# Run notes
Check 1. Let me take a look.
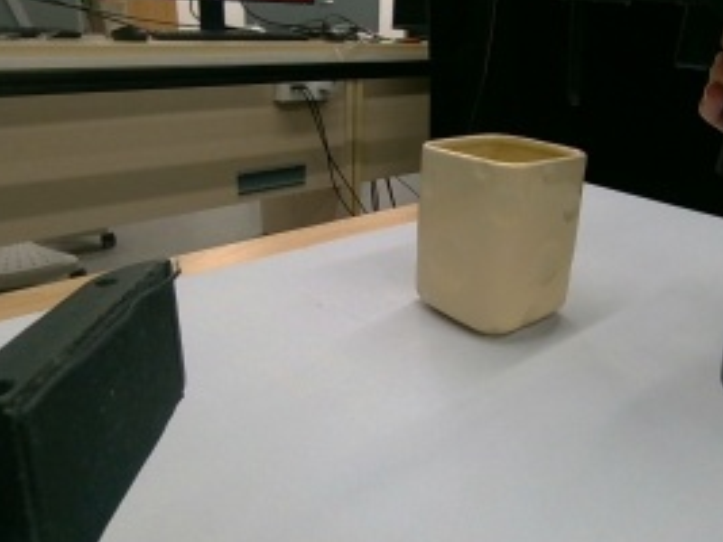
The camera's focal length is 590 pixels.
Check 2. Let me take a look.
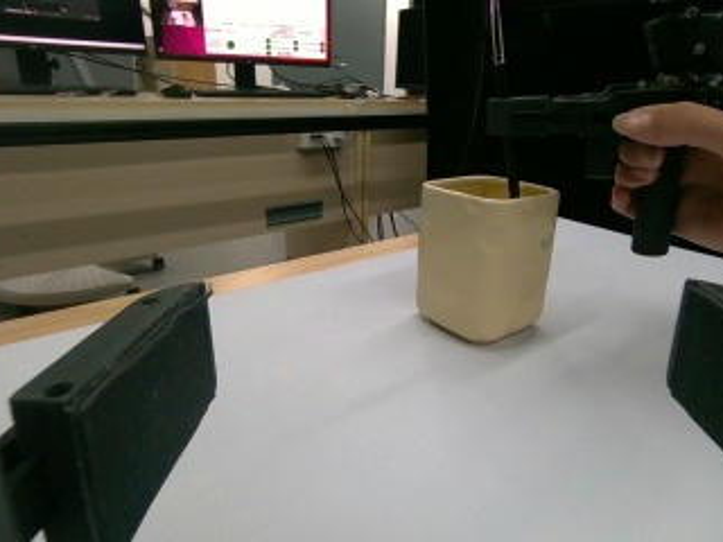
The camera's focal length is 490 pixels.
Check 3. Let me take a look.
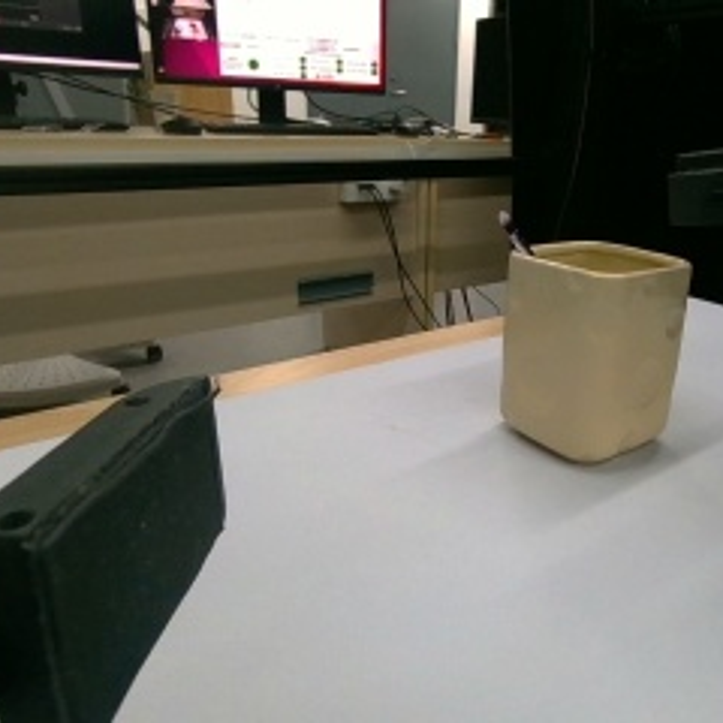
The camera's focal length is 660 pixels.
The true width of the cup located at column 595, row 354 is 10cm.
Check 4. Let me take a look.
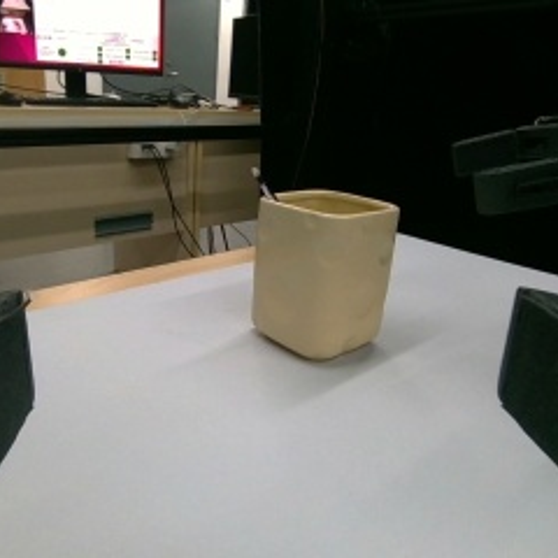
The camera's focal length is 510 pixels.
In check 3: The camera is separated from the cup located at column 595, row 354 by 34cm.
